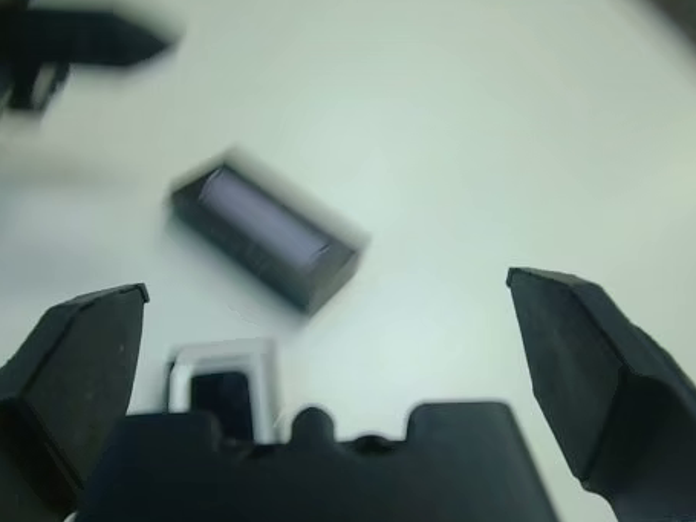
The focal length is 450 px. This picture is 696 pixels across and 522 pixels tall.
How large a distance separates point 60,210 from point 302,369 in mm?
176

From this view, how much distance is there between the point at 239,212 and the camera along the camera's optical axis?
0.260 meters

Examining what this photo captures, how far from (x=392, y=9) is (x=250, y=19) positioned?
161 mm

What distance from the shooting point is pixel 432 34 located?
50.1 centimetres

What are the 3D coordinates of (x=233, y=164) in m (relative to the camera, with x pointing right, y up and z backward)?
(-0.071, 0.059, -0.283)

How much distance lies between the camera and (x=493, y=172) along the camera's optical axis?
1.228ft

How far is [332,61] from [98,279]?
0.295 metres

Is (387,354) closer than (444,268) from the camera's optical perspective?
Yes

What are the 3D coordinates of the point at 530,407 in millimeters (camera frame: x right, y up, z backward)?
(99, -80, -246)

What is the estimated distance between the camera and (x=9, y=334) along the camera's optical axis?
21.4 cm

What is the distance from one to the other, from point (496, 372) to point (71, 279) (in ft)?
0.791

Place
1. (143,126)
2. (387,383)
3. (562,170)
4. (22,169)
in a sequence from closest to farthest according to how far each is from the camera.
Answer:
(387,383), (22,169), (143,126), (562,170)

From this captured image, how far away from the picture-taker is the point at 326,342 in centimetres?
24.7

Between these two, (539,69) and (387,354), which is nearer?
(387,354)

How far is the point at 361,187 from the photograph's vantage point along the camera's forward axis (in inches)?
13.14

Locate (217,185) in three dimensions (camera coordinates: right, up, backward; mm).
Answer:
(-76, 44, -268)

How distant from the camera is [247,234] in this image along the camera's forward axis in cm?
25.0

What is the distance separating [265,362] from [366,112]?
0.846 ft

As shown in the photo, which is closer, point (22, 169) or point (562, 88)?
point (22, 169)

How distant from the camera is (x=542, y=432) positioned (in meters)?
0.238

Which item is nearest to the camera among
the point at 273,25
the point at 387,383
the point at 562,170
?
the point at 387,383

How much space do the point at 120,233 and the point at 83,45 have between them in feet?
0.337

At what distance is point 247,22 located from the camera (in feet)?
1.476
